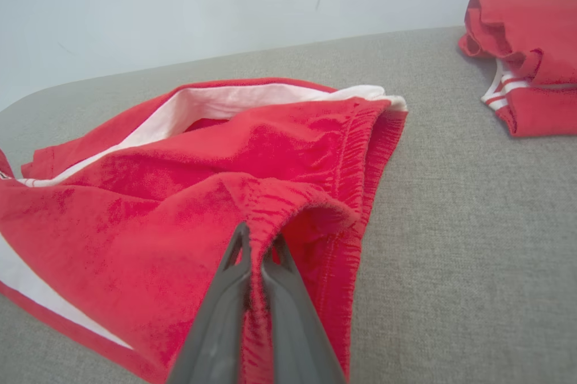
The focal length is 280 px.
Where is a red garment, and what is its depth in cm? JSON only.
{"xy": [93, 237], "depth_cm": 14.8}
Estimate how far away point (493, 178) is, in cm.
15.1
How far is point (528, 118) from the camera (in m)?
0.157
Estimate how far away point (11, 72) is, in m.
0.693
